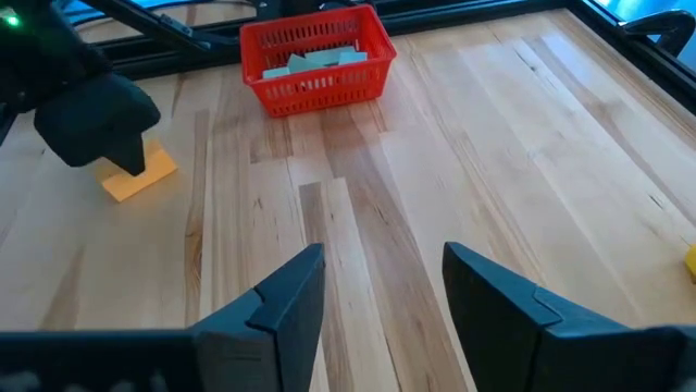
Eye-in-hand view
Per the wrist feed, pointing the jaws at the red bin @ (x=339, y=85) needs a move up.
The side-to-side move that centers the gripper on the orange block @ (x=122, y=184) is two hundred twenty-four millimetres to the left.
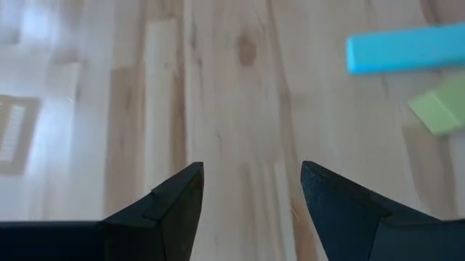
Per the wrist feed, pointing the jaws at the light green block needs a move up.
The side-to-side move that centers the gripper on the light green block is one hundred thirty-four millimetres to the right.
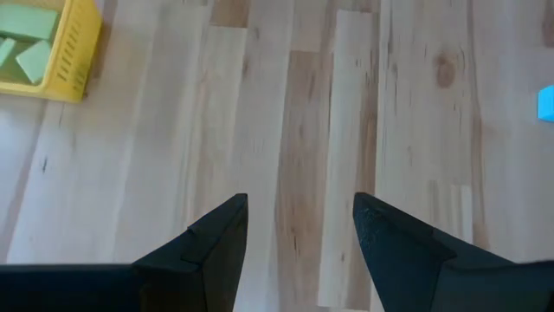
Per the wrist feed, pointing the jaws at the yellow bin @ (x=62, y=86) needs a move up.
The side-to-side move that centers the gripper on the light green block @ (x=33, y=57) is two hundred twenty-four millimetres to the left.
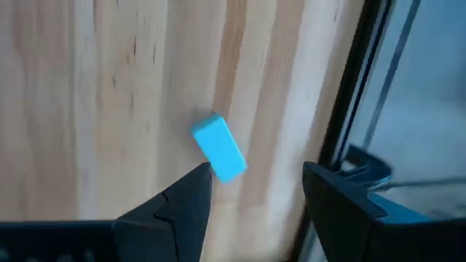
The side-to-side move that centers the gripper on the teal block is thirty-two millimetres to the left.
